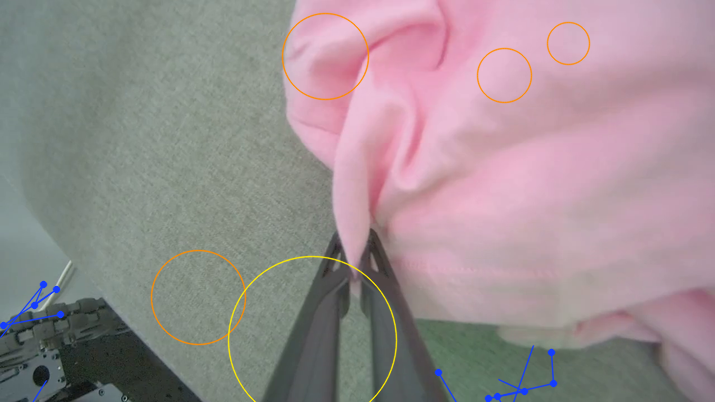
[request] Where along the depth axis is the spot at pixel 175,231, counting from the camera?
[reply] 135 millimeters
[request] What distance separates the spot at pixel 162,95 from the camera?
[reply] 138 millimeters
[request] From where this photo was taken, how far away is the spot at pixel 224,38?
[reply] 135 millimeters
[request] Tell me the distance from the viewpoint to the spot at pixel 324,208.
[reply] 121 millimeters
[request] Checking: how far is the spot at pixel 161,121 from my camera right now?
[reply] 137 millimeters
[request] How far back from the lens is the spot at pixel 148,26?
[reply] 143 millimeters
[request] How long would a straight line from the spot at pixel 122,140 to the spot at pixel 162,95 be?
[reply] 33 millimeters
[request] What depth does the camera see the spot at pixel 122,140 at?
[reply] 142 millimeters
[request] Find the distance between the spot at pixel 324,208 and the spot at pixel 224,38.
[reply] 100 millimeters
